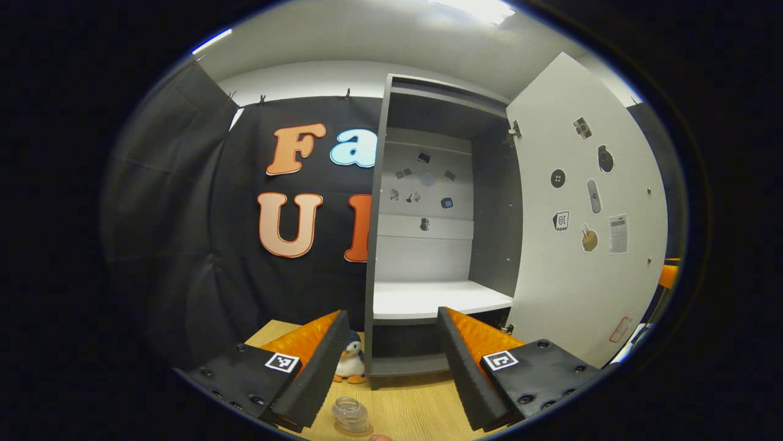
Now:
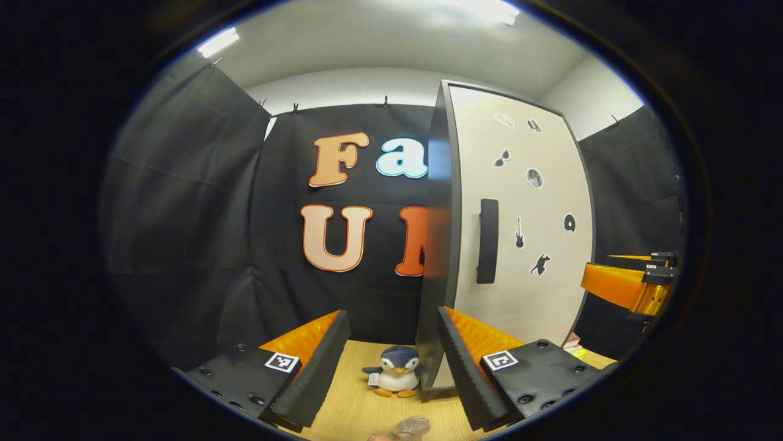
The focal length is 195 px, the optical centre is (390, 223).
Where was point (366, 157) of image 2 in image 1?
[321, 146]
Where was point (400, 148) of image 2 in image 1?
[354, 138]
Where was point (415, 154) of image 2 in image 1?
[368, 144]
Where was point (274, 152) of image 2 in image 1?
[237, 142]
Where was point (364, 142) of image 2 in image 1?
[321, 132]
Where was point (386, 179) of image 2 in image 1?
[338, 168]
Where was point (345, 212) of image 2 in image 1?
[297, 199]
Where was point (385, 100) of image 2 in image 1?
[347, 93]
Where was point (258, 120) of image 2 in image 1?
[225, 112]
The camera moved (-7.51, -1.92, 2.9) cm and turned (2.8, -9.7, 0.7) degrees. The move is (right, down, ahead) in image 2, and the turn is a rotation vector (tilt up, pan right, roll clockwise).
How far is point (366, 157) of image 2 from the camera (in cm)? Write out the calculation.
Same point in image 1: (321, 146)
Lens distortion: too large to triangulate
Estimated depth ≈ 82.3 cm
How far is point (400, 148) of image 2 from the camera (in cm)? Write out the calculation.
Same point in image 1: (354, 138)
Lens distortion: too large to triangulate
Estimated depth ≈ 84.2 cm
